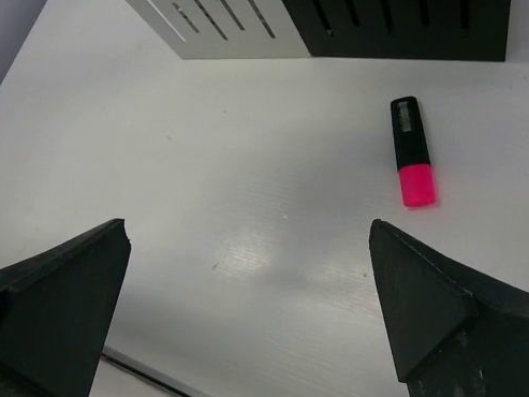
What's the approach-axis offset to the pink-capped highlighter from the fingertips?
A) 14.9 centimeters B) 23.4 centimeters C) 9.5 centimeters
A) 14.9 centimeters
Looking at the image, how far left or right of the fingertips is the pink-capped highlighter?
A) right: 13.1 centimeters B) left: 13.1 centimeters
A) right: 13.1 centimeters
